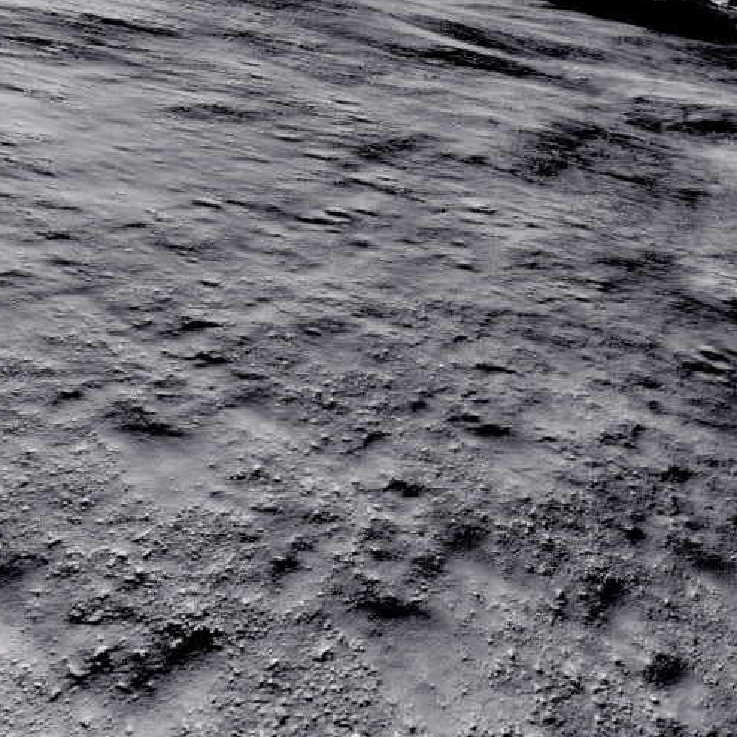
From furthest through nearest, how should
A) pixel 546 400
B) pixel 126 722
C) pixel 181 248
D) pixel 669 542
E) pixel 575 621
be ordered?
pixel 181 248, pixel 546 400, pixel 669 542, pixel 575 621, pixel 126 722

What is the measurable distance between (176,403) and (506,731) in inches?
242

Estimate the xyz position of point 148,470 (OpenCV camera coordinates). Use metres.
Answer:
(-3.03, 1.40, 6.40)

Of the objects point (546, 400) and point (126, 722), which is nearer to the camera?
point (126, 722)

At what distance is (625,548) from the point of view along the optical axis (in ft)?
25.7

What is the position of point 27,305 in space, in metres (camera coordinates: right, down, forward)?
(-6.09, -1.13, 8.21)

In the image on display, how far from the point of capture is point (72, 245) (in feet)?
33.0

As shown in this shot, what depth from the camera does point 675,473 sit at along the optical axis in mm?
9503

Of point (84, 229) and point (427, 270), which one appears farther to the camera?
point (427, 270)

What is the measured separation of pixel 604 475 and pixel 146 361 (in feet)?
27.7

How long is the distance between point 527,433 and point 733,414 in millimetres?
5932

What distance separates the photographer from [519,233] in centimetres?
1712

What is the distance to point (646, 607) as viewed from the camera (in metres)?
7.11

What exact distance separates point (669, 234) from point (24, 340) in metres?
23.2

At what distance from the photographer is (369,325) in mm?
10661

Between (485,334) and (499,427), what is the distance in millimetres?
3140

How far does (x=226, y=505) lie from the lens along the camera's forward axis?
20.9ft

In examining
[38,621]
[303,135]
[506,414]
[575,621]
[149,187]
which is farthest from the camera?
[303,135]

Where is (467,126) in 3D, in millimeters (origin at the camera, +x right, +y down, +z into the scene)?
(5481, -13574, 27124)

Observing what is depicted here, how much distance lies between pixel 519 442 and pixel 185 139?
1596 cm

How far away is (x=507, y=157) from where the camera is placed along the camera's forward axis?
24110mm

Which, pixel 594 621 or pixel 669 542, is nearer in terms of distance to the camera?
pixel 594 621

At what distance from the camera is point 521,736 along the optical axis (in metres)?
5.36
